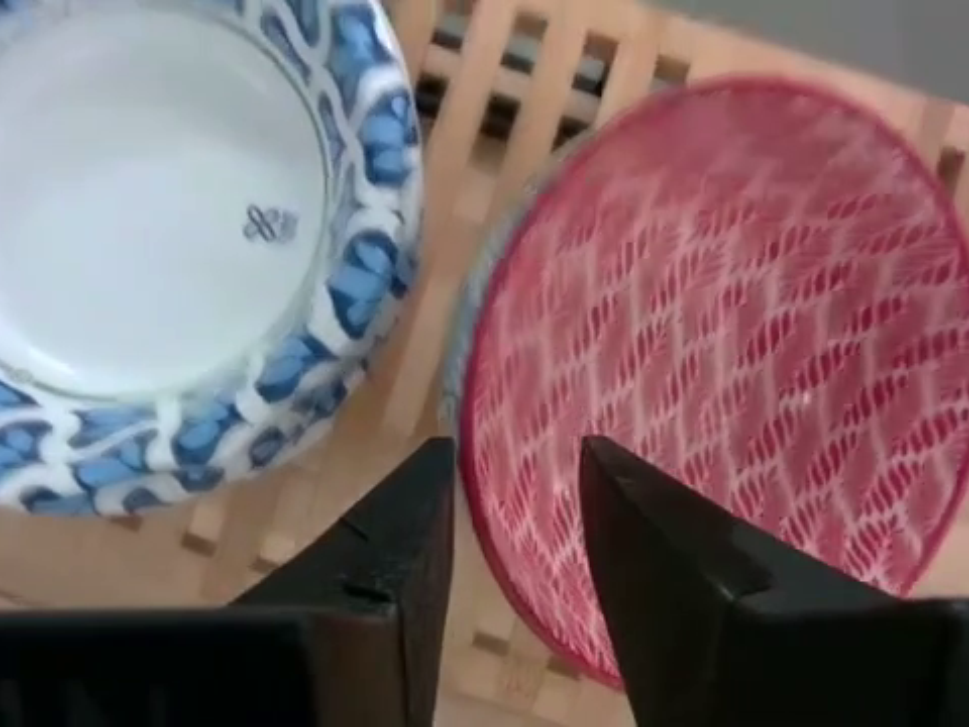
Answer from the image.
Please indicate whether the pink-red bowl near (788, 309) is to the right or left of the gripper jaws in the image.
Answer: right
Would advancing the gripper 3.1 centimeters along its pointing direction leave the fingertips short of the point level with the pink-red bowl near (788, 309)? Yes or no?
Answer: yes
The wide blue-and-white bowl near (97, 433) doesn't move. Which way, right or left, does the pink-red bowl near (788, 309) need to travel in the image to reach it?
Answer: left
vertically in the picture, does the wide blue-and-white bowl near (97, 433) go down or up to reach the pink-red bowl near (788, 309)?
Answer: up
